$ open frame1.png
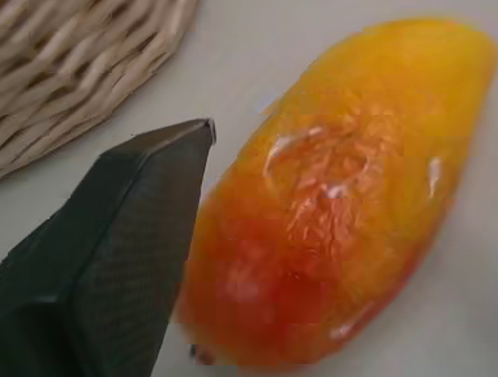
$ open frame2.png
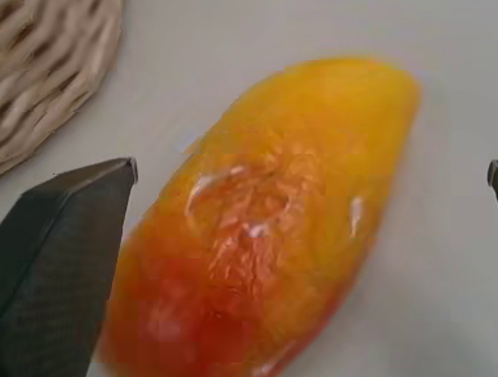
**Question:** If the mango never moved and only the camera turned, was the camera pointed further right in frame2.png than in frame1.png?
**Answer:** yes

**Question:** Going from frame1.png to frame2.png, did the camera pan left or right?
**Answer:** right

